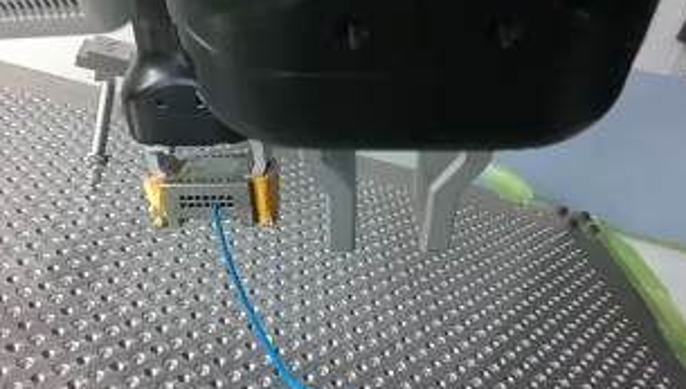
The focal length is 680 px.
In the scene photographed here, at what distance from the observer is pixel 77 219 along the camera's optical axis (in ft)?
1.720

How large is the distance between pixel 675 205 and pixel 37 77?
85.2 centimetres

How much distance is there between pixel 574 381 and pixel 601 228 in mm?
338

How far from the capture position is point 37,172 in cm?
56.2

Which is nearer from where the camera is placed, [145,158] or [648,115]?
[145,158]

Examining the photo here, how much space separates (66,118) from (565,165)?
2.240 feet

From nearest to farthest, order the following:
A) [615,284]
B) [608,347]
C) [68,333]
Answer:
[68,333]
[608,347]
[615,284]

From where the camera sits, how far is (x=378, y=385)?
472 mm

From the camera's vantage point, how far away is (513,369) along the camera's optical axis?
533 millimetres

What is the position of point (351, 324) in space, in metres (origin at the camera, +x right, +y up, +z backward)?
(0.007, -0.099, -0.516)

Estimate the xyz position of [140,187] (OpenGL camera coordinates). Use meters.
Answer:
(-0.176, 0.006, -0.591)

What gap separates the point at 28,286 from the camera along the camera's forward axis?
0.445 metres

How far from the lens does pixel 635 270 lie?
767mm

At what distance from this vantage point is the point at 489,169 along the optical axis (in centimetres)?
90.8

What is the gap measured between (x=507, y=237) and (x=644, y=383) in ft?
0.689

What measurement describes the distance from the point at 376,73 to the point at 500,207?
74.0cm

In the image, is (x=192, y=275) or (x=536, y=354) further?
(x=536, y=354)

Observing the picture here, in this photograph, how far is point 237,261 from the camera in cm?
54.1

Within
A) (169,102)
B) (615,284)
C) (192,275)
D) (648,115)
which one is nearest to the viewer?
(169,102)

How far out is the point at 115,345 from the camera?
42.3 cm

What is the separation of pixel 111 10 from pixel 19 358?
22.9cm

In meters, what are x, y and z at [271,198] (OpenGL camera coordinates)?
(-0.038, -0.002, -0.361)

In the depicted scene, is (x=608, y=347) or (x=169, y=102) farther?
(x=608, y=347)
